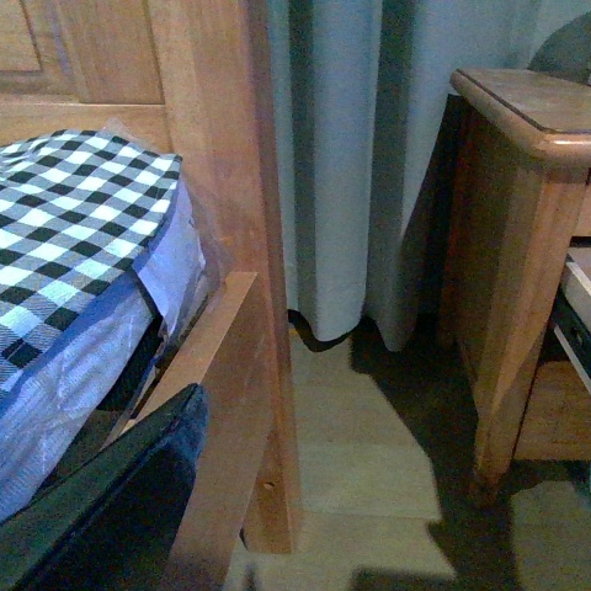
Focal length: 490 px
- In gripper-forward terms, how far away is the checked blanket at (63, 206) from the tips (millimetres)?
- Around 175 mm to go.
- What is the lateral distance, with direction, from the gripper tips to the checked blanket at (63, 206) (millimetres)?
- Looks like 166 mm to the left.
